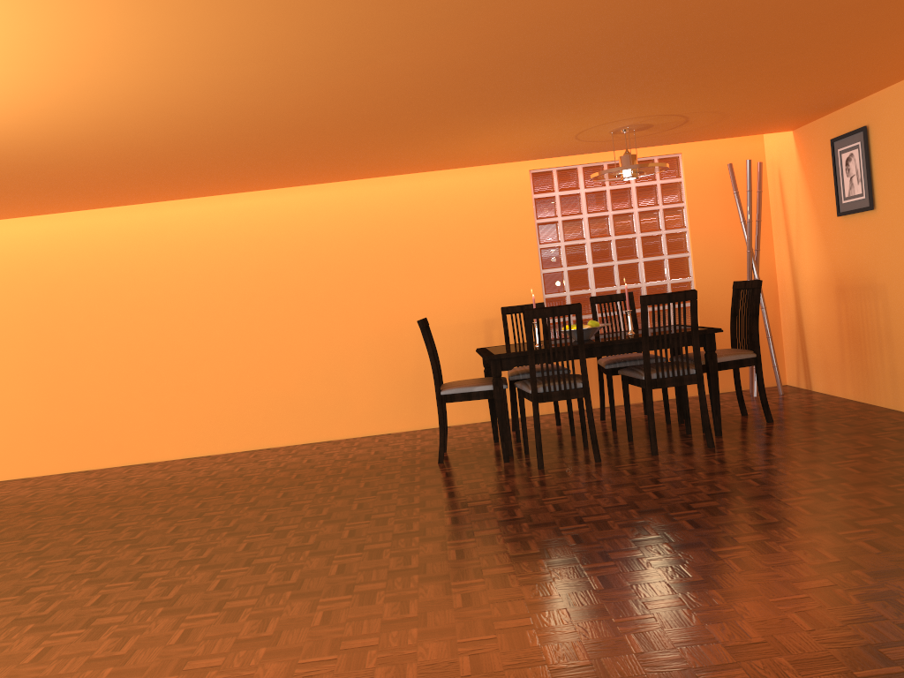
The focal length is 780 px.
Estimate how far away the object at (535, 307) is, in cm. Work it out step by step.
Edge pixels: (531, 288), (535, 341)
Actual span ~ 29.1 cm
Span in pixels = sqrt((535 - 531)**2 + (341 - 288)**2) = 53 px
Depth = focal length * actual span / span in pixels = 780 * 29.1 / 53 = 428.3 cm
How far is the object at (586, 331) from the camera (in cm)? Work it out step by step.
Edge pixels: (566, 333), (602, 325)
Actual span ~ 21.3 cm
Span in pixels = sqrt((602 - 566)**2 + (333 - 325)**2) = 37 px
Depth = focal length * actual span / span in pixels = 780 * 21.3 / 37 = 449.0 cm
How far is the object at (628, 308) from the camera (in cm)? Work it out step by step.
Edge pixels: (626, 279), (631, 337)
Actual span ~ 33.1 cm
Span in pixels = sqrt((631 - 626)**2 + (337 - 279)**2) = 58 px
Depth = focal length * actual span / span in pixels = 780 * 33.1 / 58 = 445.1 cm
